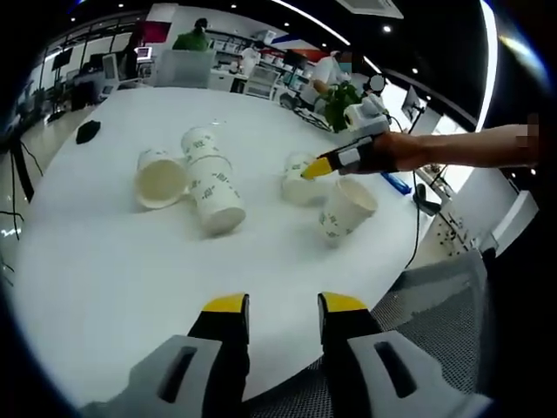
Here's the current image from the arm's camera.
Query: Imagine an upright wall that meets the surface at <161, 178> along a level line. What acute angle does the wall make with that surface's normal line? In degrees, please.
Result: 85
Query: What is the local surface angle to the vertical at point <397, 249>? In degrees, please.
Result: 90
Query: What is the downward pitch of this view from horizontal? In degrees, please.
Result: 39
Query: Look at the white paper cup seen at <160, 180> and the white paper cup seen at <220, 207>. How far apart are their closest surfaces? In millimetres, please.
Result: 16
